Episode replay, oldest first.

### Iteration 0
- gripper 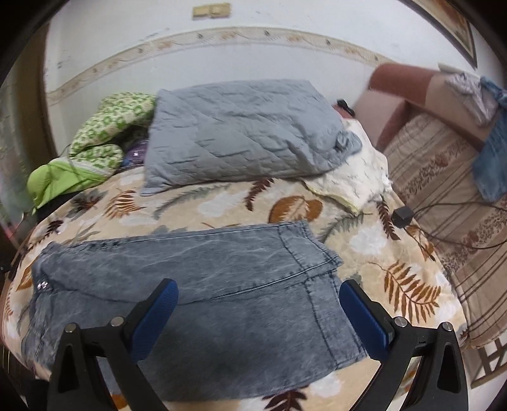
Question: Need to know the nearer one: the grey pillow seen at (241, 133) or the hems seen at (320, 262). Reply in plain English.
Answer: Looking at the grey pillow seen at (241, 133) and the hems seen at (320, 262), what sits nearer the lens is the hems.

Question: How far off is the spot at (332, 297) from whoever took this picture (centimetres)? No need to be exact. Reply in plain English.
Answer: The estimated depth of the spot at (332, 297) from the camera is 28 cm.

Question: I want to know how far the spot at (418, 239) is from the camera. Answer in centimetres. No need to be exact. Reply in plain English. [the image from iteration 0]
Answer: Seen from the camera, the spot at (418, 239) lies at a depth of 38 cm.

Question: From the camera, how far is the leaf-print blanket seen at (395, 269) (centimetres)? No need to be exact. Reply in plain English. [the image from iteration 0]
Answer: Measured from the camera, the leaf-print blanket seen at (395, 269) is 32 cm away.


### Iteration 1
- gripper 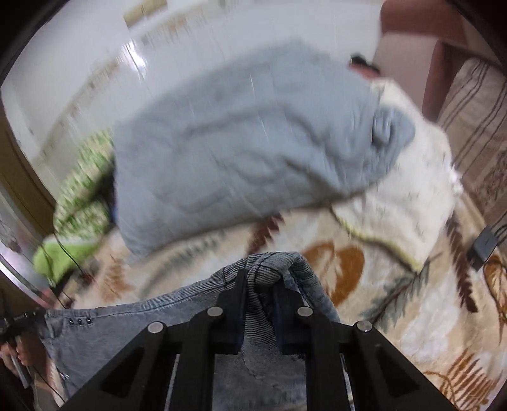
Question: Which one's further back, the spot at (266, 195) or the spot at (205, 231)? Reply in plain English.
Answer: Of the spot at (266, 195) and the spot at (205, 231), the one farther from the camera is the spot at (205, 231).

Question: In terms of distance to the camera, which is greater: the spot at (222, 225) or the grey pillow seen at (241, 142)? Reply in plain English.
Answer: Between the spot at (222, 225) and the grey pillow seen at (241, 142), the one lying at greater depth is the spot at (222, 225).


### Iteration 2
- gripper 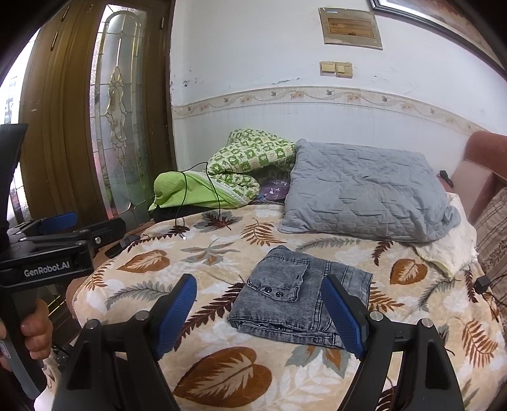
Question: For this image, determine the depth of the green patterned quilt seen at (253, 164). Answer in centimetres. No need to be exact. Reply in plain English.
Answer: The distance from the camera to the green patterned quilt seen at (253, 164) is 76 cm.

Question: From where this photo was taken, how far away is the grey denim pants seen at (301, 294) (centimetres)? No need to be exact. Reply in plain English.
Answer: The distance between the camera and the grey denim pants seen at (301, 294) comes out to 34 cm.

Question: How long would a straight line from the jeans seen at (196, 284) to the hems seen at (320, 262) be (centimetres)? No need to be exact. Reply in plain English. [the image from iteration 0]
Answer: The vector from the jeans seen at (196, 284) to the hems seen at (320, 262) has a length of 20 cm.

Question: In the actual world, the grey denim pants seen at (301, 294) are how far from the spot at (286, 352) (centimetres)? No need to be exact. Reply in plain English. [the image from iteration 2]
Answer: The direct distance between the grey denim pants seen at (301, 294) and the spot at (286, 352) works out to 11 cm.

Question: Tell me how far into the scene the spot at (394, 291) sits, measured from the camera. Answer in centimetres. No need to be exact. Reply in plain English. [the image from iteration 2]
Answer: As far as I can tell, the spot at (394, 291) is 37 cm from the camera.

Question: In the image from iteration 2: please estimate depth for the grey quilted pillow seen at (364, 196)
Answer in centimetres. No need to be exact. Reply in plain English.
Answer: Looking through the camera, the grey quilted pillow seen at (364, 196) is about 55 cm away.

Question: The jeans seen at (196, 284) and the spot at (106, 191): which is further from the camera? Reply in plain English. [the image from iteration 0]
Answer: Comparing how far the jeans seen at (196, 284) and the spot at (106, 191) are from the camera, the farther is the spot at (106, 191).

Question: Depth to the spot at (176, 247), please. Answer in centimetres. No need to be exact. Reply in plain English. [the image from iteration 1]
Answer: The distance between the camera and the spot at (176, 247) comes out to 40 cm.

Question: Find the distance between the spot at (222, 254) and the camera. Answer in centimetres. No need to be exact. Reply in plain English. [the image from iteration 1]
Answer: Measured from the camera, the spot at (222, 254) is 35 cm away.

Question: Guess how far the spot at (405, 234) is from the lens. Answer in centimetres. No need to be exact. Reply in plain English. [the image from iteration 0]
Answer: Along the camera's viewing axis, the spot at (405, 234) is 37 cm out.

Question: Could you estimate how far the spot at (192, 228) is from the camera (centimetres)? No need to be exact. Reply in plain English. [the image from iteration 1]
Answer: The spot at (192, 228) appears at a camera distance of 35 cm.

